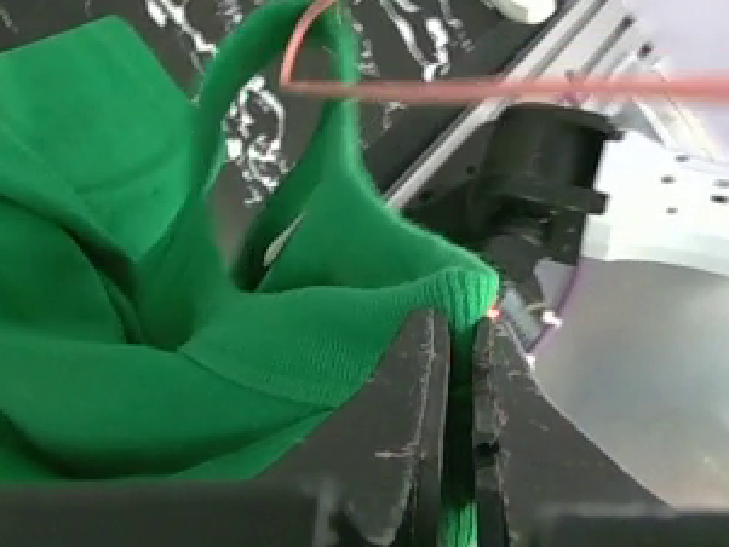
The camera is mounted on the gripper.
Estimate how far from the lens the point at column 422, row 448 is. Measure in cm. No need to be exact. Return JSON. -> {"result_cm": 9}
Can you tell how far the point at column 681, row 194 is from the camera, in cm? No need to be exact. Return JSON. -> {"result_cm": 49}
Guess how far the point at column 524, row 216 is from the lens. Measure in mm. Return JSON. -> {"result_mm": 509}
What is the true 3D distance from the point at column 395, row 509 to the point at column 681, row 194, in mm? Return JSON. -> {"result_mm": 450}
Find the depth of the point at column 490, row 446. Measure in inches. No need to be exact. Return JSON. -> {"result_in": 4}
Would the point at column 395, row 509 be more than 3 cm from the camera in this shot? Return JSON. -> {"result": true}
